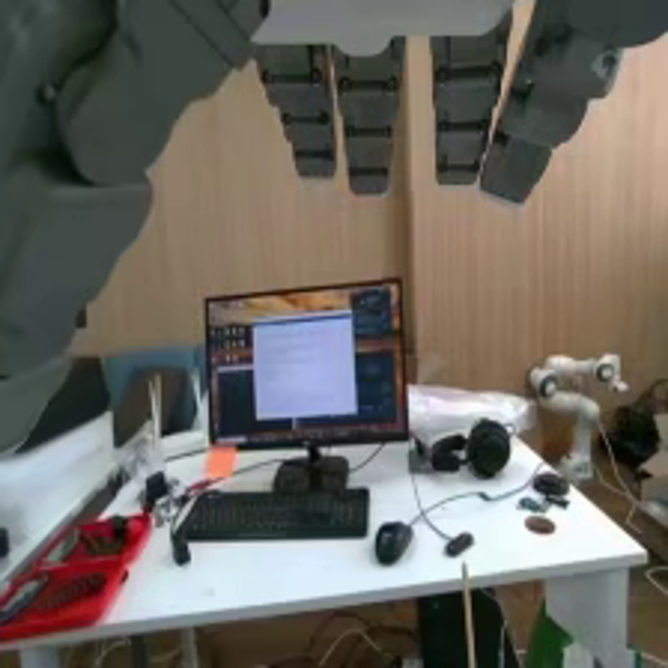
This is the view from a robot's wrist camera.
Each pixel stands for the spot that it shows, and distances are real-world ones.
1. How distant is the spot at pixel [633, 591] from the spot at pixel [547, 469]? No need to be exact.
Approx. 1.2 meters
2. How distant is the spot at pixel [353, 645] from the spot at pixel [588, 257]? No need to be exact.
Approx. 2.3 meters
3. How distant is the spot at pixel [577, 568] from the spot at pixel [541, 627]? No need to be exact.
Approx. 0.7 meters
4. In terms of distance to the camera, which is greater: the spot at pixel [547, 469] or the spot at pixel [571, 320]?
The spot at pixel [571, 320]
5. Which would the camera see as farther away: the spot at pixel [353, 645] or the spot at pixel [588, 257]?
The spot at pixel [588, 257]
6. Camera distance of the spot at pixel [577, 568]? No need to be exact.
Approx. 0.7 meters
